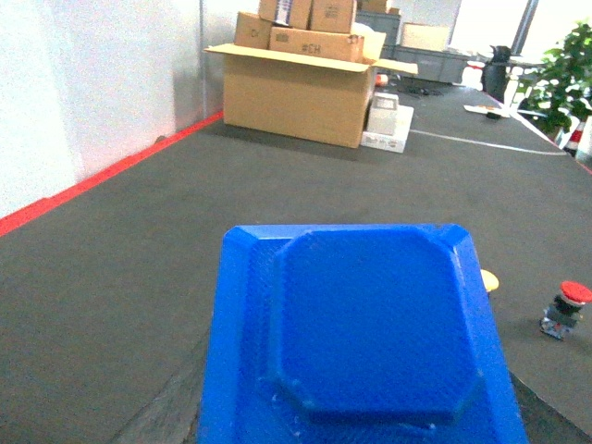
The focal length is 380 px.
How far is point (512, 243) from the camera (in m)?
0.777
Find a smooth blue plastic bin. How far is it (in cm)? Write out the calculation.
Location: (361, 334)
Edges: (210, 333), (497, 333)
Size in pixels = 497 - 210 = 287 px
True size ≈ 5.1 cm
Depth = focal length * true size / size in pixels = 380 * 5.1 / 287 = 6.8 cm
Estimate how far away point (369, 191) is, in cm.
93.0
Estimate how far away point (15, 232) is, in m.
0.627
